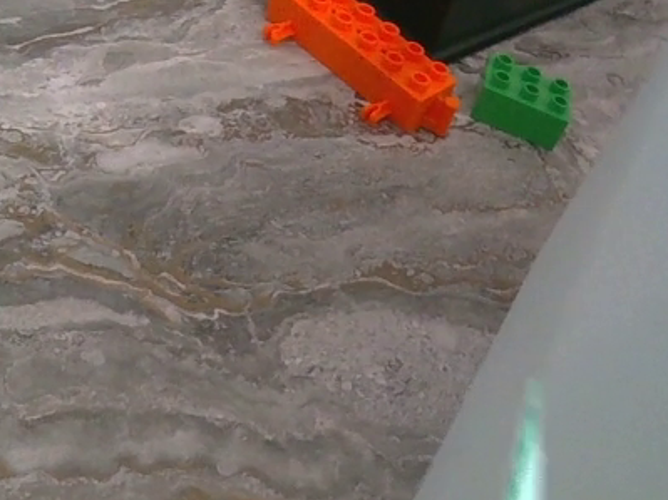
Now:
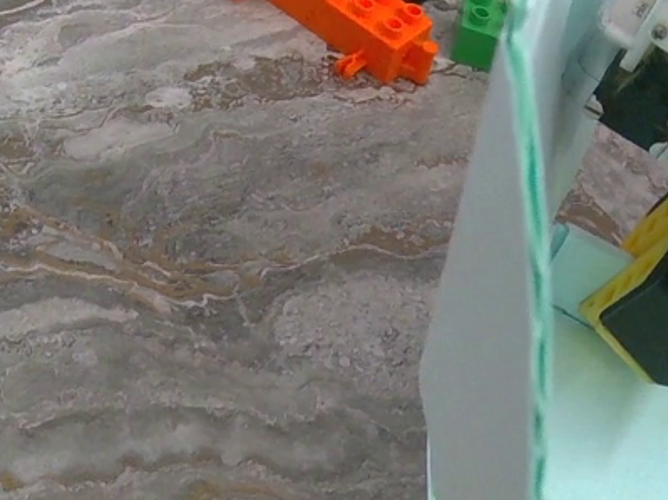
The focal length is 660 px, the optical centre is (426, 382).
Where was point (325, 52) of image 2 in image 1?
[353, 99]
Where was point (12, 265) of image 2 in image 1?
[32, 263]
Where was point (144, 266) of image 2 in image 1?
[160, 277]
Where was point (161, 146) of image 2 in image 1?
[189, 168]
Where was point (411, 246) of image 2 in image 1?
[420, 283]
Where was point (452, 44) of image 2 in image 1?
[473, 103]
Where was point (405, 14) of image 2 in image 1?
[432, 71]
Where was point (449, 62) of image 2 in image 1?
[469, 119]
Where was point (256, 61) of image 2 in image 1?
[287, 100]
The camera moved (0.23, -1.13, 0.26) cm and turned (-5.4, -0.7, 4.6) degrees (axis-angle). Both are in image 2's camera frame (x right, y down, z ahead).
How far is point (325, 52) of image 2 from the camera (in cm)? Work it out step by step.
Same point in image 1: (353, 99)
Lens distortion: small
With the camera's turn undone = (353, 99) rotated by (5.4, 0.7, -4.6) degrees = (332, 30)
Shift in y = 30 − 52 = -22 px
Pixels from centre = 30 − 382 = -352 px
Depth = (focal length × move down − pixels from centre × move ahead) / shift = (660 × (-1.13) − (-352) × 0.26) / (-22) = (-745.8 − (-91.52)) / (-22) = -654.28 / (-22) = 29.7 cm
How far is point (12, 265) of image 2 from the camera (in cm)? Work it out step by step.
Same point in image 1: (32, 263)
Lens distortion: small
With the camera's turn undone = (32, 263) rotated by (5.4, 0.7, -4.6) degrees = (24, 231)
Shift in y = 231 − 265 = -34 px
Pixels from centre = 231 − 382 = -151 px
Depth = (focal length × move down − pixels from centre × move ahead) / shift = (660 × (-1.13) − (-151) × 0.26) / (-34) = (-745.8 − (-39.26)) / (-34) = -706.54 / (-34) = 20.8 cm
